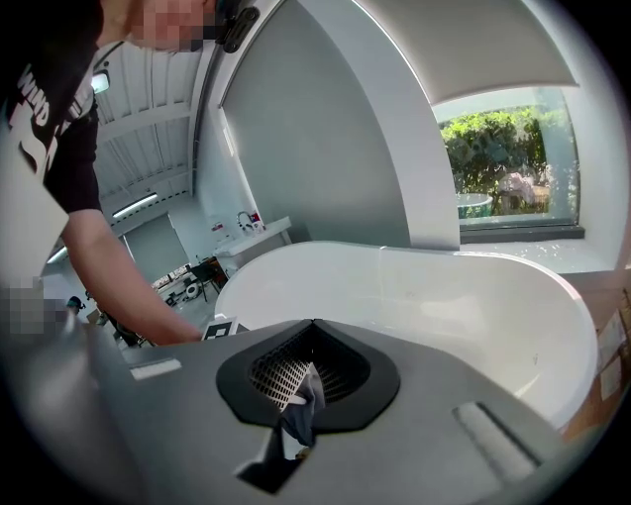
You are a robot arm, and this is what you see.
[request] Compute the norm of the vector from the point at (361, 151) to the point at (302, 282). Measure in metres.
[reply] Approx. 0.786 m.
[request] Could you work out the distance between the point at (227, 188) and the point at (341, 118), in metres?
[reply] Approx. 1.667 m.
[request] Is the gap between the camera and the point at (227, 188) smaller than 0.8 m?
[reply] No.
[request] How far does the camera sit from the point at (371, 260), in metres?
[reply] Approx. 0.695 m.
